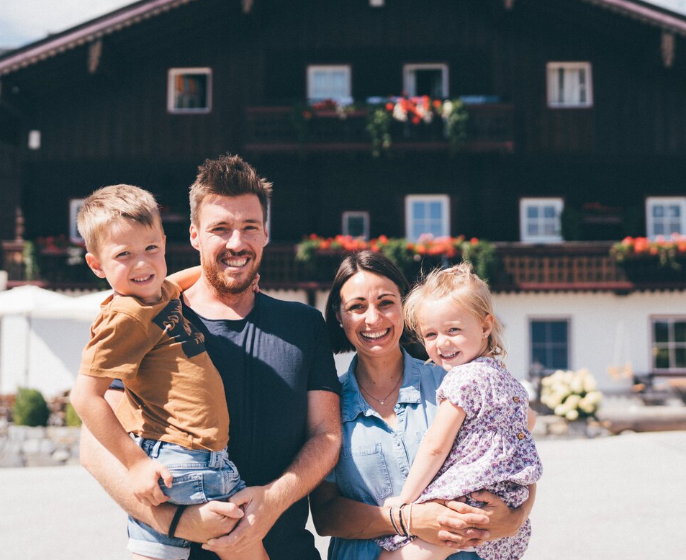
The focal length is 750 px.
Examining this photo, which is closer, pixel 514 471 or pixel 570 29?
pixel 514 471

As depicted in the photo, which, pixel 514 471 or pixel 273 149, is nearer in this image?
pixel 514 471

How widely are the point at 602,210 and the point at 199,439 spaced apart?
19.6m

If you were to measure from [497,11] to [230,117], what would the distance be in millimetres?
7829

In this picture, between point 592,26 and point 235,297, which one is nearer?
point 235,297

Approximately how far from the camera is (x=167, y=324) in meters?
2.78

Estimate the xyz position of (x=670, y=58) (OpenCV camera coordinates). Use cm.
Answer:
(850, -575, 1964)

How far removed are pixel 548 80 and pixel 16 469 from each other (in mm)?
16441

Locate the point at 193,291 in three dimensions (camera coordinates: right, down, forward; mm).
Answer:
(-623, 47, 3143)

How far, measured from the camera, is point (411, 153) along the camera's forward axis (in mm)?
20464

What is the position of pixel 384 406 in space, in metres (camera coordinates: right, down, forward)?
(0.17, 0.53, 3.17)

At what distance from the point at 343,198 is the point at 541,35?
7127 millimetres

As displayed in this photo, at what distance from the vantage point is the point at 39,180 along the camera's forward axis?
21132 mm

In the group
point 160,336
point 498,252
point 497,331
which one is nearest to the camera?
point 160,336

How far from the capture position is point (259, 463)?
287cm

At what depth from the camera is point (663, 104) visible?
68.3 feet

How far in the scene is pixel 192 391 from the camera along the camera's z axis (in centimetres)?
271

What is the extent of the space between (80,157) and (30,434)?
902cm

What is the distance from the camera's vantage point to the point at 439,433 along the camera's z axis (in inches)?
117

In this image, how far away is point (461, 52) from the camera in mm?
20950

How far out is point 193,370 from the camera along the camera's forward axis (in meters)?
2.72

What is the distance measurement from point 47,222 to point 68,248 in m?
2.34

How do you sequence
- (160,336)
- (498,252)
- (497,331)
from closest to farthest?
1. (160,336)
2. (497,331)
3. (498,252)
